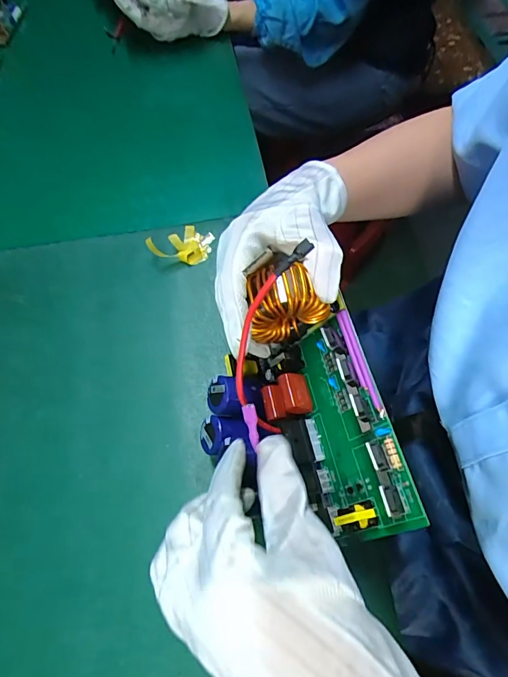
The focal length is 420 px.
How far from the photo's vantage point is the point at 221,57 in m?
0.65

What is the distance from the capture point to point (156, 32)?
60.2 centimetres

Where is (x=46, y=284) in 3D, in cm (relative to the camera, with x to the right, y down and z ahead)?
(-21.9, -5.7, 44.2)

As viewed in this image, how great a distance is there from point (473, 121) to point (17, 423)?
0.46m

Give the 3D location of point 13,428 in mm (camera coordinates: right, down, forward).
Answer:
(-212, 79, 370)

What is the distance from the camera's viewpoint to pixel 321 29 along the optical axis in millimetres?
654

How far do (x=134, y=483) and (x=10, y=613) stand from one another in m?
0.12

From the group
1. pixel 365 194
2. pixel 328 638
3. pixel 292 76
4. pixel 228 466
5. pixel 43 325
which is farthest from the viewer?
pixel 292 76

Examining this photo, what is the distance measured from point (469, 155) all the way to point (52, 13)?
27.13 inches

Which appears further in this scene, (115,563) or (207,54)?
(207,54)

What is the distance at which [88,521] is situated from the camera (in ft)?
1.12

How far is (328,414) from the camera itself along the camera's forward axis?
29.6 centimetres

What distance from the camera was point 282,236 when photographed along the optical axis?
290mm

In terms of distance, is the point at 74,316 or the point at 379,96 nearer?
the point at 74,316

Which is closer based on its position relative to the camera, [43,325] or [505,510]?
[505,510]

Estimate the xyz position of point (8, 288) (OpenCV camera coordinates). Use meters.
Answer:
(-0.261, -0.053, 0.445)

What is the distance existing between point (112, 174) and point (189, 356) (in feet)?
1.72

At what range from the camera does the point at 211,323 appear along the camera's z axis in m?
0.41

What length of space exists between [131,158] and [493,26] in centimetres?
199.0

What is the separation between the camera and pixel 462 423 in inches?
11.09

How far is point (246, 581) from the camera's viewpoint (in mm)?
180

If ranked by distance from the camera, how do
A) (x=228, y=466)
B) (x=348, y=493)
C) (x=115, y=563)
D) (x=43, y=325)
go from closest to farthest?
(x=228, y=466) → (x=348, y=493) → (x=115, y=563) → (x=43, y=325)

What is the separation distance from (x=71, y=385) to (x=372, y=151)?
1.123 ft
